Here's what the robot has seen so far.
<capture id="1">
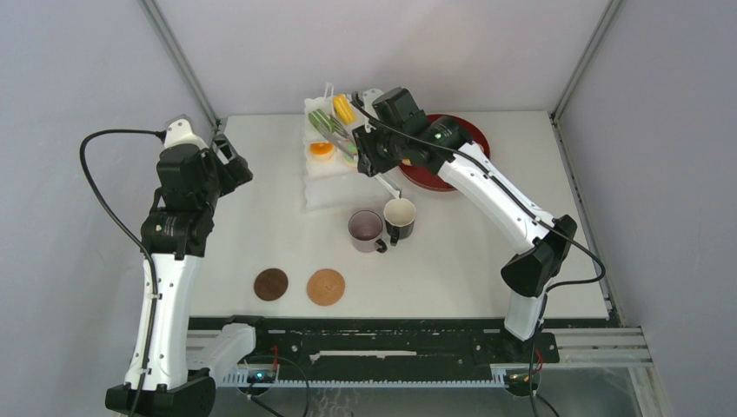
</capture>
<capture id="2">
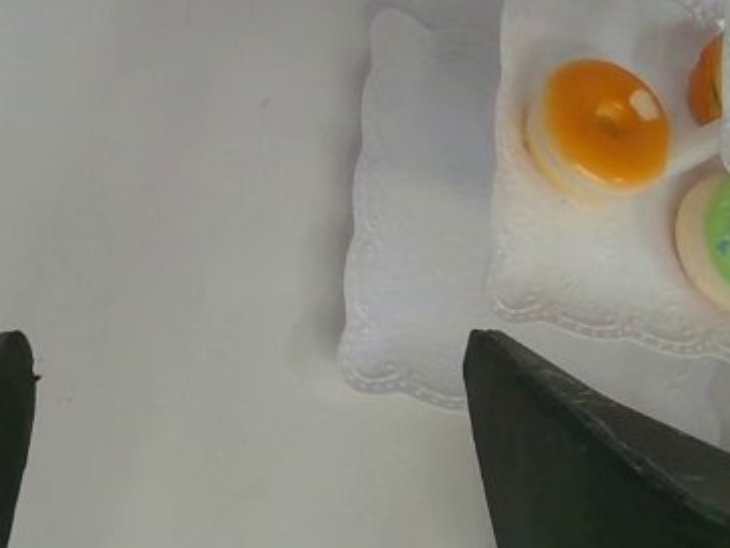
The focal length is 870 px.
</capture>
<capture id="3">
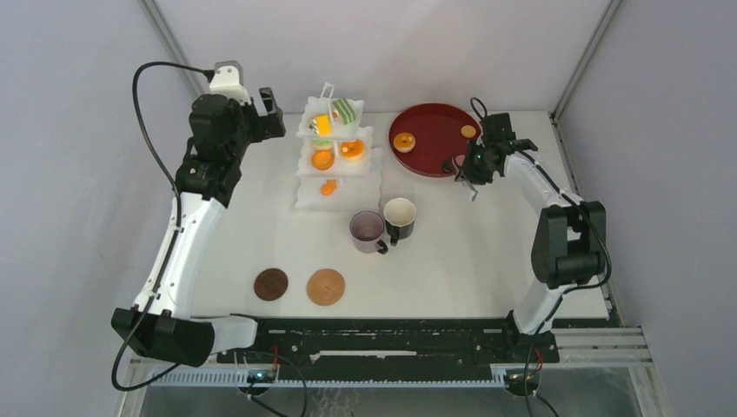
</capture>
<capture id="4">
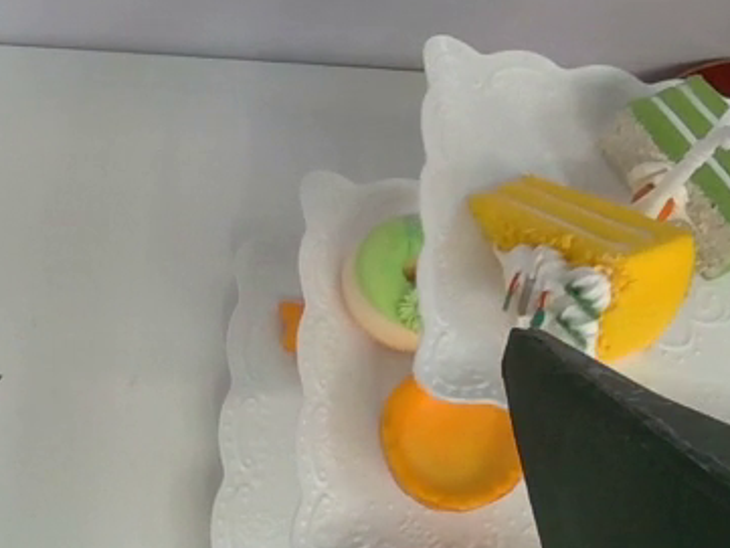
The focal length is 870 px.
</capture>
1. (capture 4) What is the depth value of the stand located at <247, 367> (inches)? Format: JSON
{"estimate_in": 20.8}
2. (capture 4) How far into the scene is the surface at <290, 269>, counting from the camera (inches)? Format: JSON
{"estimate_in": 22.1}
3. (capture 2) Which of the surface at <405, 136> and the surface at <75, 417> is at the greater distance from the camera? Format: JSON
{"estimate": "surface at <405, 136>"}
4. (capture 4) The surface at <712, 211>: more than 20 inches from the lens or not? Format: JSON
{"estimate": false}
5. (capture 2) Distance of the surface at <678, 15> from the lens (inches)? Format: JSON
{"estimate_in": 18.0}
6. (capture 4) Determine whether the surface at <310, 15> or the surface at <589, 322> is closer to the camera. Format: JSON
{"estimate": "surface at <589, 322>"}
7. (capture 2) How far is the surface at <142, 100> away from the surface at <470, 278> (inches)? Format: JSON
{"estimate_in": 8.8}
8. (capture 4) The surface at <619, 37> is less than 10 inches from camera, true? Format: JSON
{"estimate": false}
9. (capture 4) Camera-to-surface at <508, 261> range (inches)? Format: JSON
{"estimate_in": 11.4}
